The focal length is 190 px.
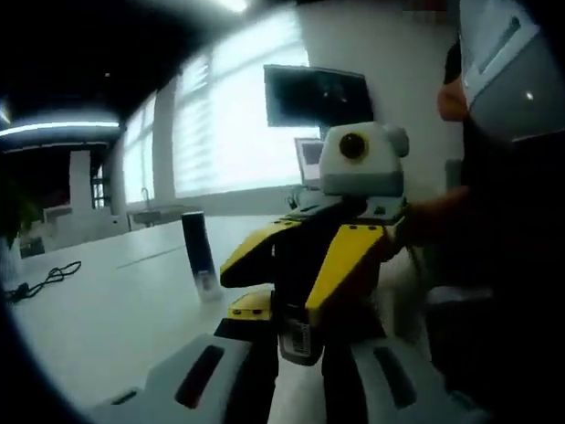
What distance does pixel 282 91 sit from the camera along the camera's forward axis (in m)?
0.862

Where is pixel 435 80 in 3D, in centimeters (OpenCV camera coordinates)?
(95.8, -83.5, 71.2)

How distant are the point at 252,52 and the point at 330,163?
6.028ft

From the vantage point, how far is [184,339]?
163mm

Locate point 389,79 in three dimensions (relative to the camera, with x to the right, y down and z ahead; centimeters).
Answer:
(66.6, -84.1, 87.8)

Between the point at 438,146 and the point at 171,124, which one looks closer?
the point at 438,146

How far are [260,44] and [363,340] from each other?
6.521 ft

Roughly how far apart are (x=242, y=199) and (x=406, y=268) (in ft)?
4.671

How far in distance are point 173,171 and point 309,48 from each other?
1.882m

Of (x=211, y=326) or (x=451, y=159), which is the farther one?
(x=451, y=159)

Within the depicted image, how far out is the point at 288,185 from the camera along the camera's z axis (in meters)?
1.360

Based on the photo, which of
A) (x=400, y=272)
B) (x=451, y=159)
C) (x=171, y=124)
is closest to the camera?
(x=400, y=272)

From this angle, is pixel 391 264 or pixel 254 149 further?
pixel 254 149

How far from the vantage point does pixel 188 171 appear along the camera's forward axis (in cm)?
184.6

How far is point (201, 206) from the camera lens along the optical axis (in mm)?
1832

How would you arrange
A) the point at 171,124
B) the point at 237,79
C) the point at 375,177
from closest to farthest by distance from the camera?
the point at 375,177
the point at 237,79
the point at 171,124

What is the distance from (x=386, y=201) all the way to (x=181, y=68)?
2842 mm

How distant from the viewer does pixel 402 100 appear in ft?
2.861

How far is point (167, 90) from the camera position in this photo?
6.264ft

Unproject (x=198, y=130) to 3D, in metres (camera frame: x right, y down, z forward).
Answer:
(-0.855, -0.814, 1.697)

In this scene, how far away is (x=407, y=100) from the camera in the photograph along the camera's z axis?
855 millimetres

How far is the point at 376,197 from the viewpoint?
143 millimetres

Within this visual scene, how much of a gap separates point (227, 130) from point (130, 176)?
8.383 ft
